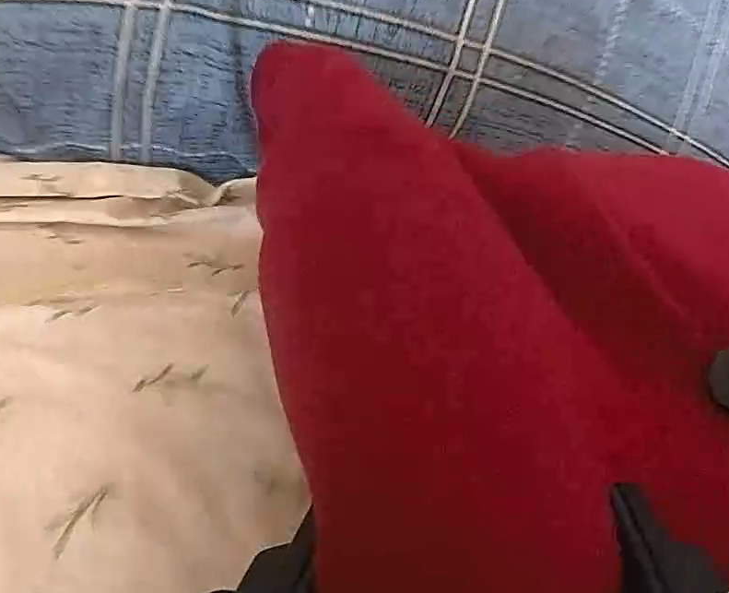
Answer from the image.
(1) the surface at (473, 37) or the surface at (7, 441) nearer to camera
Solution: surface at (7, 441)
(2) Along the viewing direction, how far away is the surface at (42, 63), in meters? Digits only.
Solution: 0.198
(3) Would the surface at (251, 60) be more than 0.5 m from the camera in this shot?
Solution: No.
(4) depth of the surface at (250, 53)
Give it in meters. Digits only.
Solution: 0.229
(5) Camera distance of the surface at (100, 407), in meters? Digits only.
Solution: 0.180
(6) Compute the norm of the vector from the surface at (250, 53) to the surface at (473, 37). Give it in meters. Digits only.
Solution: 0.106
(7) Based on this photo, what's the distance between the surface at (182, 261) and the surface at (42, 63), in meters? Digits only.
Solution: 0.111
(8) What is the depth value of the surface at (182, 261), in meters? Digits only.
Solution: 0.242
